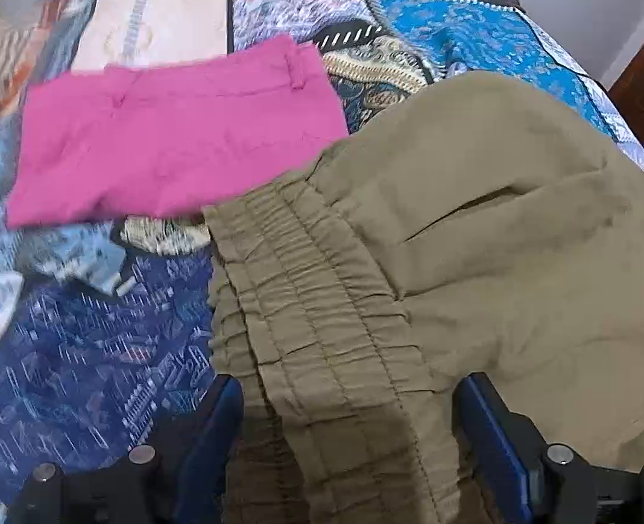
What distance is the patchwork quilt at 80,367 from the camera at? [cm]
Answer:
Estimated at 14.8cm.
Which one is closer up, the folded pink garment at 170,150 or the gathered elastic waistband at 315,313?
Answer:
the gathered elastic waistband
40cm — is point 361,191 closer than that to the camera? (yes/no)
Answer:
Yes
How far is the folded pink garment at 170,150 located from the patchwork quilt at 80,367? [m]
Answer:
0.152m
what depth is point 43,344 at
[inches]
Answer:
The depth is 5.7in.
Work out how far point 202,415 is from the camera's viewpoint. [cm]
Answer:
8.8cm from the camera.
